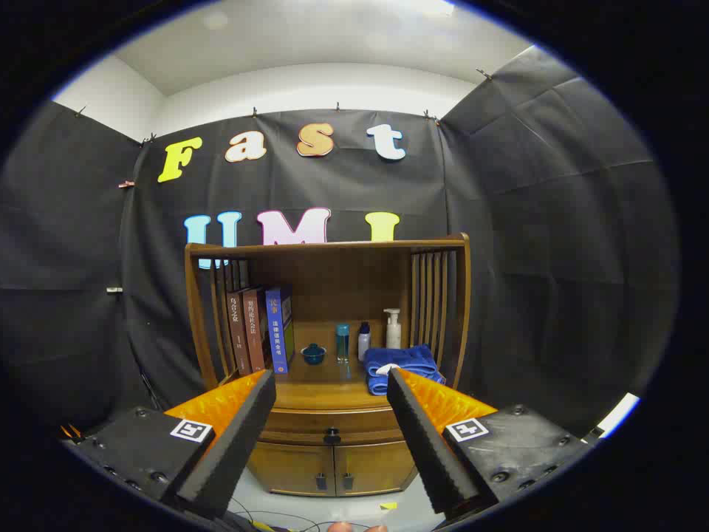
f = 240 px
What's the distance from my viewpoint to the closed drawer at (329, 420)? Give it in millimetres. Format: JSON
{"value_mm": 400}
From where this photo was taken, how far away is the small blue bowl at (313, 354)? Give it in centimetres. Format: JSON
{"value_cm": 63.7}
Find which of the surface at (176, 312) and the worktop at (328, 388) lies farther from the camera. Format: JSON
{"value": "surface at (176, 312)"}
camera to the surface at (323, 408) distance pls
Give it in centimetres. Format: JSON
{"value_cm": 41.4}
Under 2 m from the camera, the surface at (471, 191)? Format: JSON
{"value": true}
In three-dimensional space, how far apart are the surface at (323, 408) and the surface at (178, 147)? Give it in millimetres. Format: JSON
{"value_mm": 1692}
